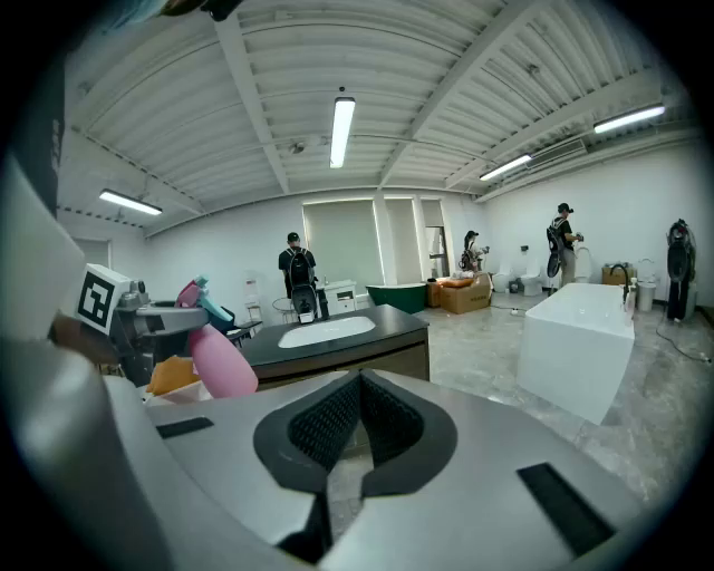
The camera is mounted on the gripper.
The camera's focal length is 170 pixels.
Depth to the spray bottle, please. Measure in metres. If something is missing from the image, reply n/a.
Somewhere near 0.18 m.
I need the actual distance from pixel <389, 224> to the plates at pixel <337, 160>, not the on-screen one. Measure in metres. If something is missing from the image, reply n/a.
n/a
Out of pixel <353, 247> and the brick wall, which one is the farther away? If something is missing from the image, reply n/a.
n/a
